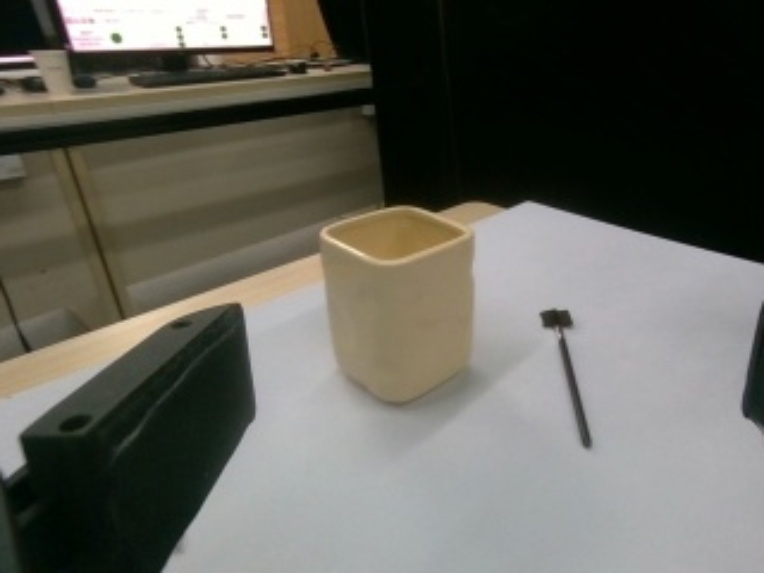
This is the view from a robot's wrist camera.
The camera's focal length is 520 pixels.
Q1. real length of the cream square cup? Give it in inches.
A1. 5 inches

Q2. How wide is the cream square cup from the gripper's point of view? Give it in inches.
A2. 4 inches

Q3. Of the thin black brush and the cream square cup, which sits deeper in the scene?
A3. the thin black brush

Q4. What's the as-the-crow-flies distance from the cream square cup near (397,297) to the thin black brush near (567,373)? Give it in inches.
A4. 6 inches

